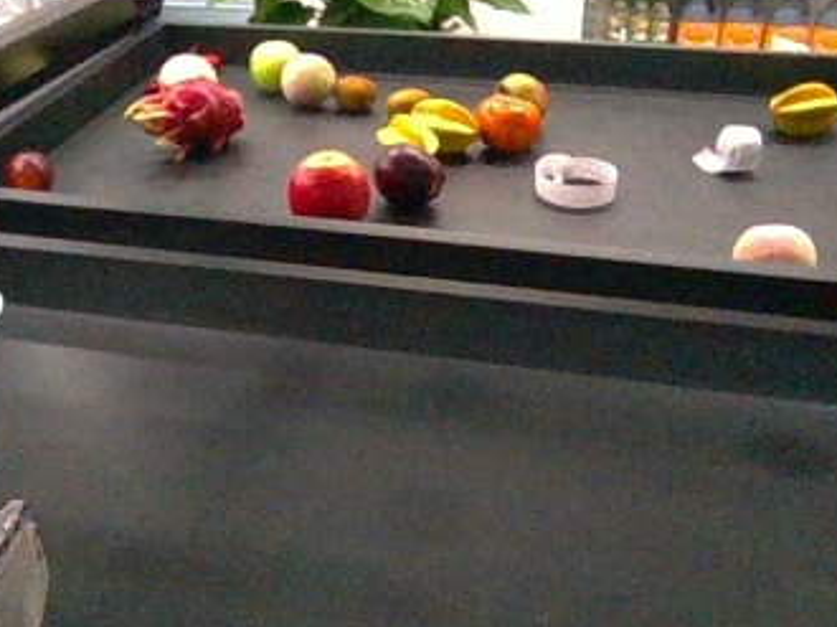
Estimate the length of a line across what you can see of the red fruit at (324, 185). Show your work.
True size ≈ 8.9 cm
Opposite edges: (290, 185), (369, 185)
Size in pixels = 369 - 290 = 79 px
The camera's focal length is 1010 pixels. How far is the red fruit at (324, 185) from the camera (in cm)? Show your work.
Distance = focal length * true size / size in pixels = 1010 * 8.9 / 79 = 113.8 cm
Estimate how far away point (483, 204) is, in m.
1.20
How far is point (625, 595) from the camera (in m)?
0.67
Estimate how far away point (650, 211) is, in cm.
117.2
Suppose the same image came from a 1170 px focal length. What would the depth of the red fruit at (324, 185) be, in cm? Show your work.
Distance = focal length * true size / size in pixels = 1170 * 8.9 / 79 = 131.8 cm
